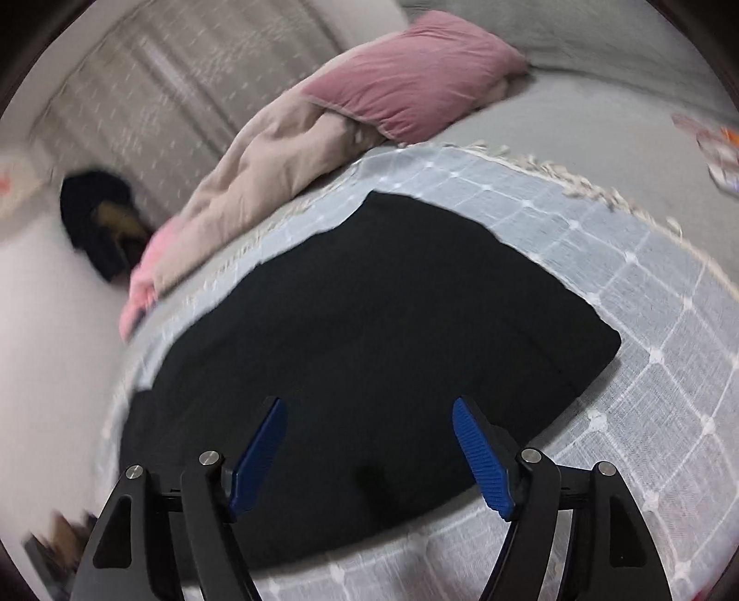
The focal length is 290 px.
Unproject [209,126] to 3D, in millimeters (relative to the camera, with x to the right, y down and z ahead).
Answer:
(-1223, -1471, 1506)

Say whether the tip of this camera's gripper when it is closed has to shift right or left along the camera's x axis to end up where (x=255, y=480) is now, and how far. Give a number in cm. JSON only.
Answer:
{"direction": "left", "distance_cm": 3.6}

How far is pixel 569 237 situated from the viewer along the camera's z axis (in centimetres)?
22.9

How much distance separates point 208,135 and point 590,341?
2.433m

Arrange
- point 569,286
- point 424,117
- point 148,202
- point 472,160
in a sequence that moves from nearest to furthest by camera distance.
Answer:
1. point 569,286
2. point 472,160
3. point 424,117
4. point 148,202

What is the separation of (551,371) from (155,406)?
44.5 cm

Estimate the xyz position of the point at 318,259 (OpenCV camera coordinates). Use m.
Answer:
(-0.062, -0.074, 0.326)

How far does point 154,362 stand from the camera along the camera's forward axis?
1.754 ft

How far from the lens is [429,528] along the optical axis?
0.149m

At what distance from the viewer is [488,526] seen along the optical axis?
132 millimetres

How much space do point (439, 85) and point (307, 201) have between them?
17.16 inches

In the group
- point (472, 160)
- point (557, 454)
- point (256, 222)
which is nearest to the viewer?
point (557, 454)

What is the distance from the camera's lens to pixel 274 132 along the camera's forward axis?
644 mm

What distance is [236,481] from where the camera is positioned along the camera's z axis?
0.203 feet

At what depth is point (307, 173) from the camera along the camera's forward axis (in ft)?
2.081

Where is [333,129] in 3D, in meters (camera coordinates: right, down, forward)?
(-0.097, -0.491, 0.600)

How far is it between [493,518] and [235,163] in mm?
996

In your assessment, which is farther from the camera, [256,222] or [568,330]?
[256,222]

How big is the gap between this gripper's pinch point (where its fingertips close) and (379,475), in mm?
72

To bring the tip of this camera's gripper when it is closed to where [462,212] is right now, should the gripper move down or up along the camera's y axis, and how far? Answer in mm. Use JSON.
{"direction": "up", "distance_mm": 175}

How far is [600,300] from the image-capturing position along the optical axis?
7.07 inches

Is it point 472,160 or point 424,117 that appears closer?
point 472,160

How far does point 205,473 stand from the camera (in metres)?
0.061

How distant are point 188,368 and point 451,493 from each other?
1.072 feet

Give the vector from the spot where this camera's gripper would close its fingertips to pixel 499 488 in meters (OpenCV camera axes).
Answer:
(0.034, 0.010, -0.066)

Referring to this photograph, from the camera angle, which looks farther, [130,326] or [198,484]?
[130,326]

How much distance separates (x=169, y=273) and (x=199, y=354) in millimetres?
680
